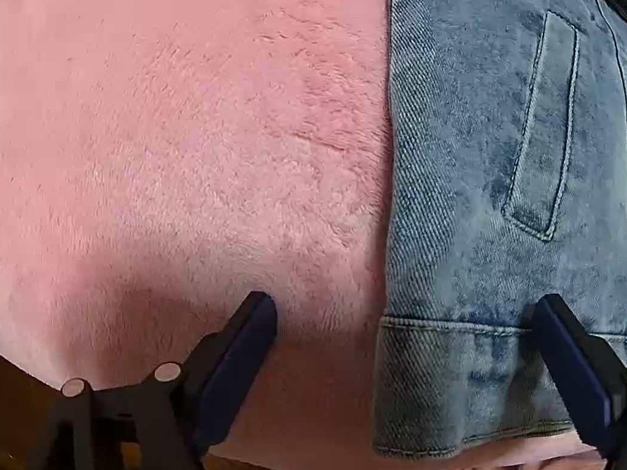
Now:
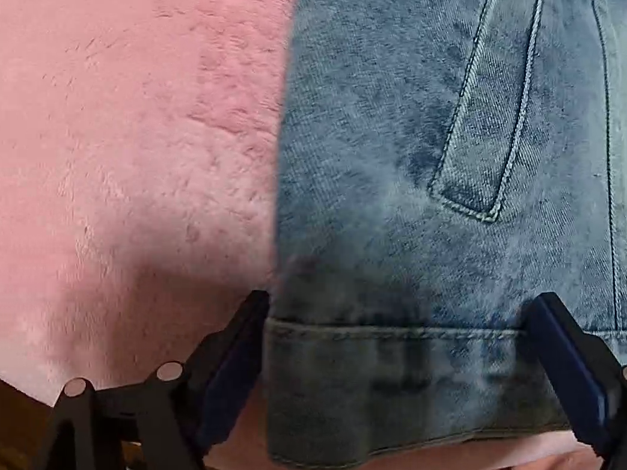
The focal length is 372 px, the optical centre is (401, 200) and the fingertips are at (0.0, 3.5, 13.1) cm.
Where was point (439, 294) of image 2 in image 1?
[513, 299]
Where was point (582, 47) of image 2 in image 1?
[610, 94]
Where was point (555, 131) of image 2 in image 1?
[592, 167]
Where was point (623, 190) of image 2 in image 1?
out of view
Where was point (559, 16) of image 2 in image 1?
[591, 67]
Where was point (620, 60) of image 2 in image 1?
out of view
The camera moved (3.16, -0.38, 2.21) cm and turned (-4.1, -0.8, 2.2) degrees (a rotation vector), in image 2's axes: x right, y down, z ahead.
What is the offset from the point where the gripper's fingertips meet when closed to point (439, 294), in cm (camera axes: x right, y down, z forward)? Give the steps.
Same point in image 1: (513, 299)
Lens distortion: small
Without the rotation = (513, 299) rotated by (4.1, 0.8, -2.2) degrees = (520, 267)
Parallax in x = 520 - 439 = 81 px
Pixels from centre = 520 - 401 = 119 px
Depth = (focal length × move right - pixels from centre × move ahead) / parallax = (372 × 3.16 - 119 × 2.21) / 81 = (1175.52 - 262.99) / 81 = 912.53 / 81 = 11.3 cm
Right of the camera = (x - centre x) × depth / focal length = (439 - 401) × 11.3 / 372 = 1.2 cm
Down from the camera = (y - centre y) × depth / focal length = (294 - 200) × 11.3 / 372 = 2.9 cm
From the fingertips = (right, down, depth) - fingertips = (1.2, 2.9, 11.3) - (0.0, 3.5, 13.1) = (1.2, -0.6, -1.8) cm
Between the fingers? maybe
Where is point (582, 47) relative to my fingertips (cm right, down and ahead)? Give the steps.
Same point in image 1: (610, 94)
Lens distortion: too large to triangulate
Depth by eye ≈ 15.7 cm
Right of the camera ≈ 9.0 cm
Down from the camera ≈ -7.6 cm
From the fingertips = (right, down, depth) - fingertips = (9.0, -7.6, 15.7) - (0.0, 3.5, 13.1) = (9.0, -11.1, 2.6) cm
Between the fingers? no
